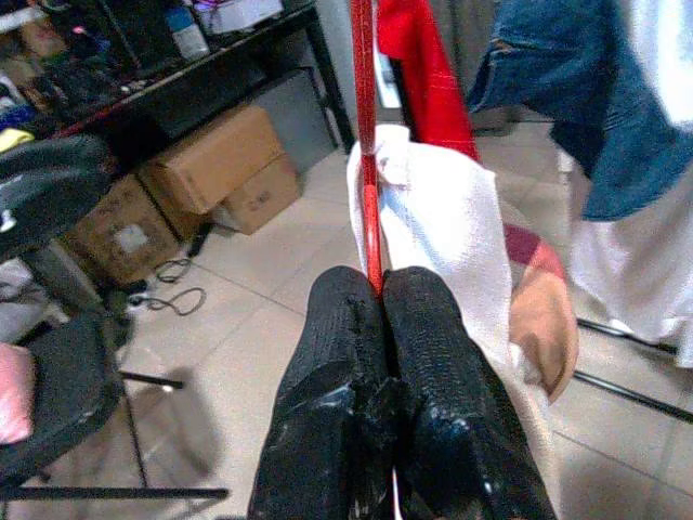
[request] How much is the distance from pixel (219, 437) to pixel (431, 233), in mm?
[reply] 1093 millimeters
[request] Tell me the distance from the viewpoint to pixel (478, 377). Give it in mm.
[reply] 61 millimeters
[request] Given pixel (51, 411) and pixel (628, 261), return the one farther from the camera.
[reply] Pixel (51, 411)
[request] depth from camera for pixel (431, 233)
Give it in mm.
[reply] 128 millimeters
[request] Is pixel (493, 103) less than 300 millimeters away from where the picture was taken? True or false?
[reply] False
